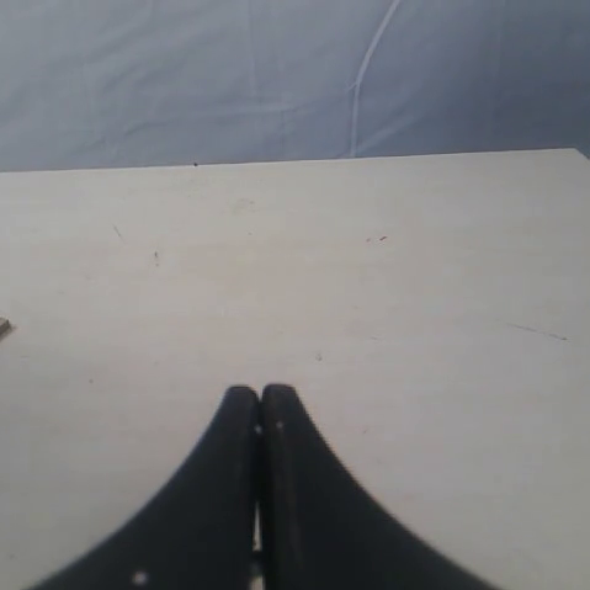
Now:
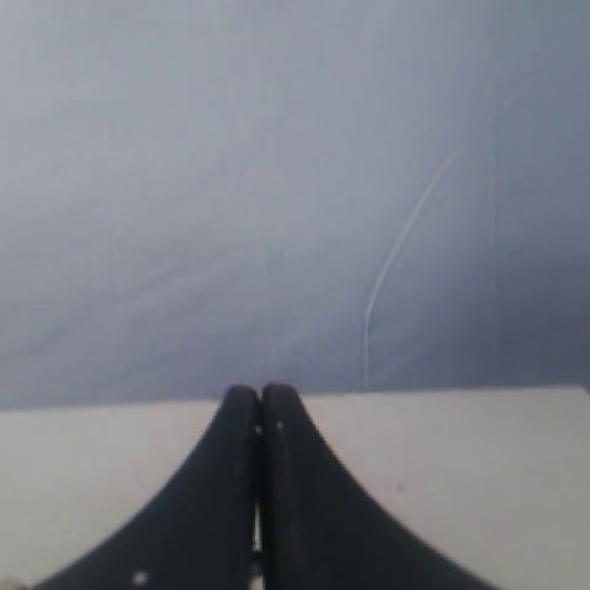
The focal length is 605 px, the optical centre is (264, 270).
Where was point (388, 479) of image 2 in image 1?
[373, 235]
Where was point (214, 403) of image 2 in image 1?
[197, 166]
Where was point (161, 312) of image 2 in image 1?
[136, 71]
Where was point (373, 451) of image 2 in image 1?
[360, 210]
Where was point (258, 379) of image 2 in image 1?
[242, 147]
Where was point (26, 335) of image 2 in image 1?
out of view
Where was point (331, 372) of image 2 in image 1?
[320, 139]
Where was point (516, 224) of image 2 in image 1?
out of view
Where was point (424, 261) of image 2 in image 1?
[428, 11]
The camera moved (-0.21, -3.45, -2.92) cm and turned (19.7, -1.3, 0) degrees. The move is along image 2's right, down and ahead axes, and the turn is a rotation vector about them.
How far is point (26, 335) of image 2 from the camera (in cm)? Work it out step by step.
Match in image 1: out of view, so can't triangulate
Estimated depth ~ 85.7 cm
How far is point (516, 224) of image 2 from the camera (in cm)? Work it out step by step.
Match in image 1: out of view, so can't triangulate
Estimated depth ~ 82.4 cm
